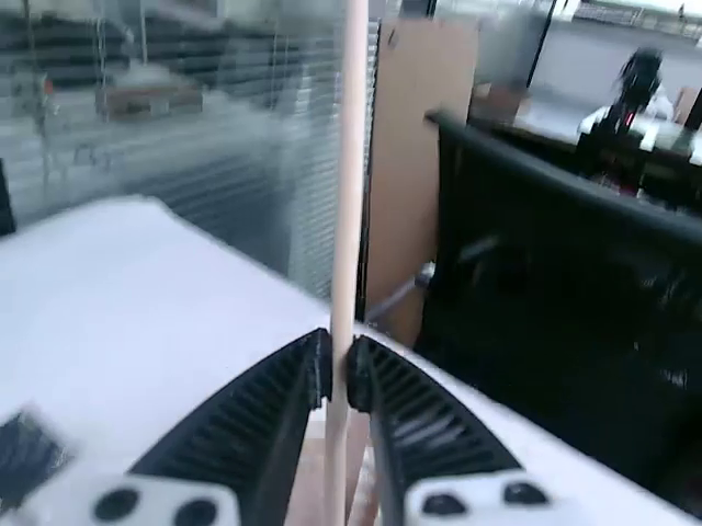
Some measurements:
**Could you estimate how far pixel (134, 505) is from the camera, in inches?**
2.9 inches

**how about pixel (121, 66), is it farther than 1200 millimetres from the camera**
nope

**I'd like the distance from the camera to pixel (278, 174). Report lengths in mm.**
1065 millimetres

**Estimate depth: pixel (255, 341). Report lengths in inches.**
19.6 inches

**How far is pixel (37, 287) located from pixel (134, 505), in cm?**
53.8 centimetres

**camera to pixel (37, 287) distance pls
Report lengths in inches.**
20.3 inches

